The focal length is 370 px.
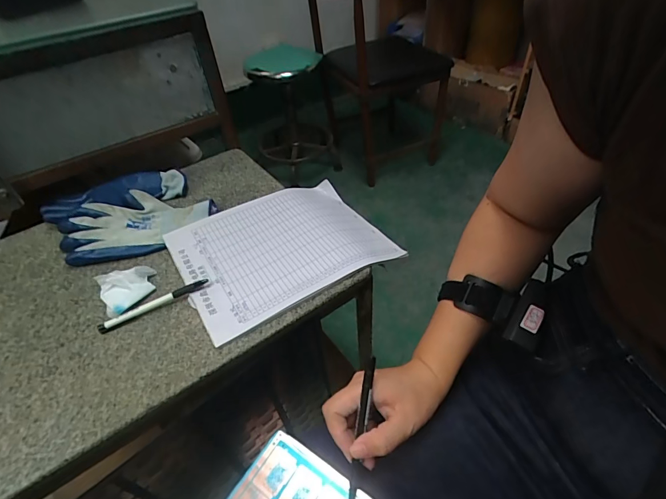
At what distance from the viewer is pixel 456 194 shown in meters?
1.401

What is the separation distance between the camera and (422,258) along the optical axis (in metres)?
1.163

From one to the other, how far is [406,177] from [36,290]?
1.272 m

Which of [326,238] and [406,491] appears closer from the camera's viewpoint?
[406,491]

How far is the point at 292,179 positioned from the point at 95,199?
1.088 m

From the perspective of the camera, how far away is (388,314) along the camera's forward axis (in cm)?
102.8

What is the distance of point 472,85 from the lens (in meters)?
1.747

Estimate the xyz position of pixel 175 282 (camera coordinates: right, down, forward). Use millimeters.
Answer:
(-206, 43, 485)

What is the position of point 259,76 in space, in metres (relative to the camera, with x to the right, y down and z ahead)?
(-0.270, -0.637, 1.359)

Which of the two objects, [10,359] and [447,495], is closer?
[447,495]

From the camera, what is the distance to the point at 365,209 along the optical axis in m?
1.359

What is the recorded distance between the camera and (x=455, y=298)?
368 mm

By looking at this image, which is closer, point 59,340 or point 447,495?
point 447,495

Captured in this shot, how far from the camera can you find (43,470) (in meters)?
0.338

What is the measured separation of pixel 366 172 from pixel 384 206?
0.585ft

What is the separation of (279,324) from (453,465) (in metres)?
0.226

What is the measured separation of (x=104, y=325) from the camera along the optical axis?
436 millimetres

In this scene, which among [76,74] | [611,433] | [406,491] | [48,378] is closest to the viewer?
[611,433]

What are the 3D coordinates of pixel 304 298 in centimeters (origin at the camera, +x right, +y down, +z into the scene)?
(-3.4, 6.0, 44.7)

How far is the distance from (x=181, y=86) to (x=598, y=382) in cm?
68.6

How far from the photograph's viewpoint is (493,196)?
369 mm

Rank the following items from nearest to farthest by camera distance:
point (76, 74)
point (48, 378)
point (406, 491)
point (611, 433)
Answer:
point (611, 433) → point (406, 491) → point (48, 378) → point (76, 74)

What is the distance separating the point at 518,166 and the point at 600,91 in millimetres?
108
